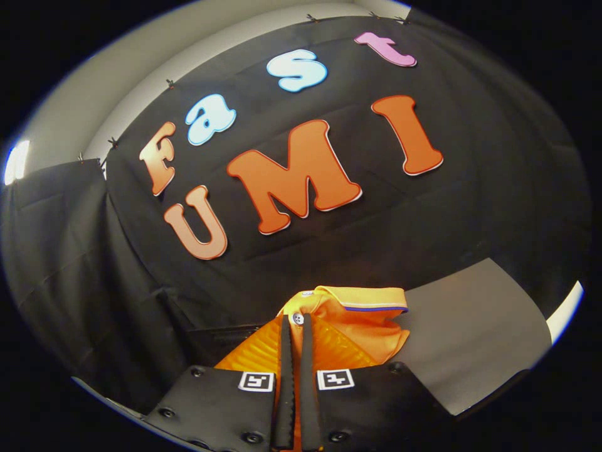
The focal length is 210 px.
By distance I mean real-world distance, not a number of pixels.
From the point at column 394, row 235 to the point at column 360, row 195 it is 20 centimeters.
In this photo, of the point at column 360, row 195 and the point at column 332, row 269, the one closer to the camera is the point at column 360, row 195.
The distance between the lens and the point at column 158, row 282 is 89 centimeters.
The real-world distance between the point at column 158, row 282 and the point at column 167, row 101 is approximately 113 centimeters.
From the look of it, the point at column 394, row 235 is 68 centimeters from the camera.
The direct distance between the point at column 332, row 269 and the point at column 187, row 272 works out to 76 centimeters.
